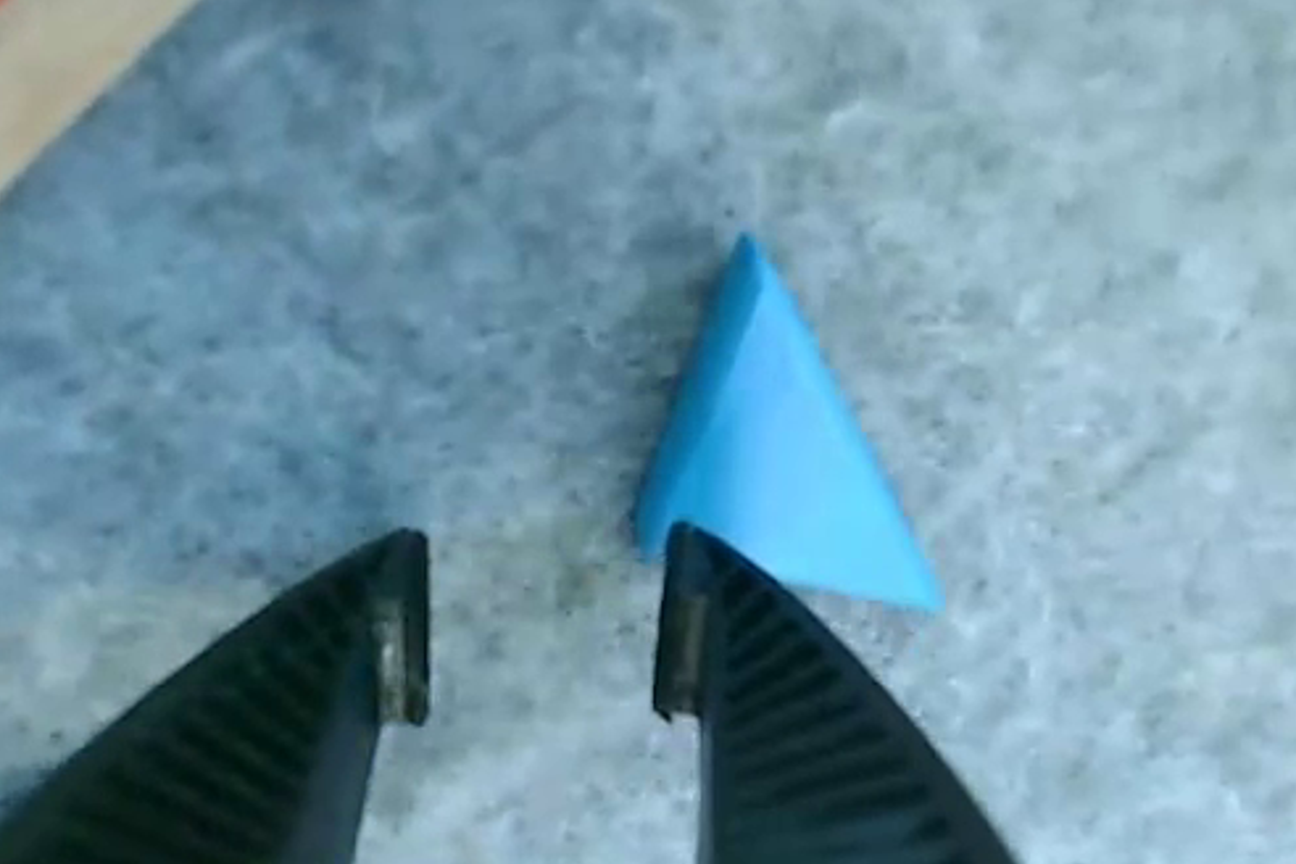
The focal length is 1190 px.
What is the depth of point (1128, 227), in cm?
10.0
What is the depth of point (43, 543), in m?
0.09
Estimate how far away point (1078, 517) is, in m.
0.11
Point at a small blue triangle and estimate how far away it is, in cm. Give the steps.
Location: (765, 464)
Edge pixels: (636, 527), (852, 417)
Size in the image = √((852 - 636)² + (527 - 417)²) = 242 px
Real size ≈ 2.0 cm
Depth = focal length × real size / size in the image = 1190 × 2.0 / 242 = 9.8 cm
